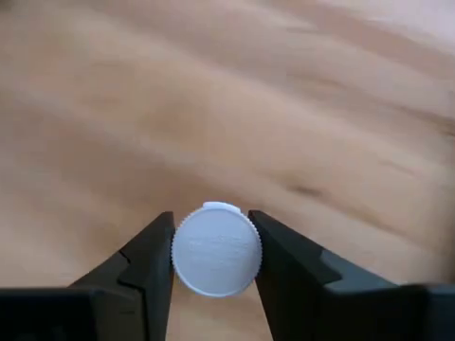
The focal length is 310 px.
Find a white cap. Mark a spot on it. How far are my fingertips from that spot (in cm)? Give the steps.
Where the fingertips would meet: pixel (216, 223), depth ≈ 10.9 cm
White cap: pixel (216, 249), depth ≈ 8.6 cm
Ahead = object depth − fingertip depth = 8.6 − 10.9 = -2.3 cm
Right of the fingertips ≈ -0.2 cm
Down from the fingertips ≈ 0.3 cm
Total distance = √(ahead² + right² + down²) = √((-2.3)² + (-0.2)² + 0.3²) = 2.3 cm
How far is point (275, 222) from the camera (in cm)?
9.5
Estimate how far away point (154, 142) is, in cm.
16.1
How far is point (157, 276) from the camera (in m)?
0.070
